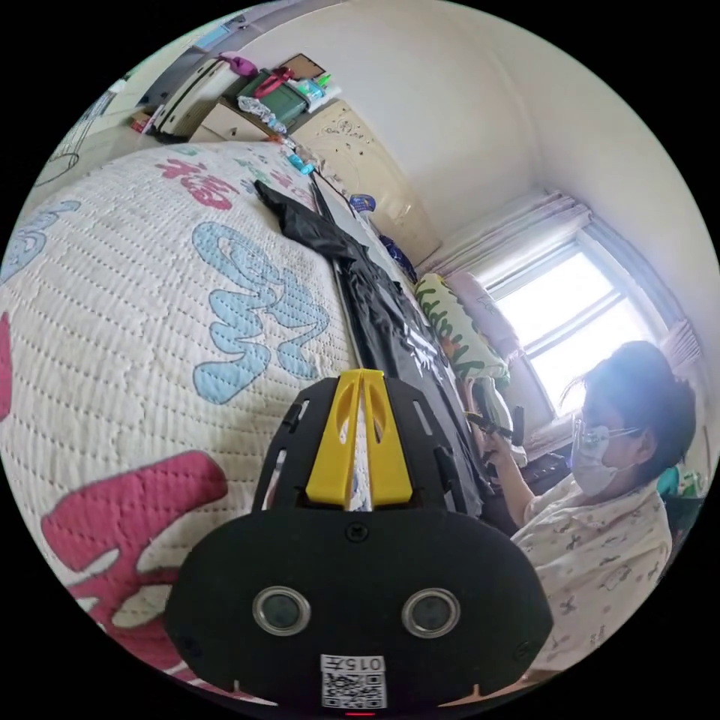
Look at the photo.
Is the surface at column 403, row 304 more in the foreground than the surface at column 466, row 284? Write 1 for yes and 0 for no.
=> 1
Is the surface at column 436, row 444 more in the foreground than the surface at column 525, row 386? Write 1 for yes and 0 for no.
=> 1
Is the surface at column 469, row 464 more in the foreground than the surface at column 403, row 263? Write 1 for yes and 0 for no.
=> 1
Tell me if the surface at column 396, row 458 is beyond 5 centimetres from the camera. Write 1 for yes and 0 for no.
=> 1
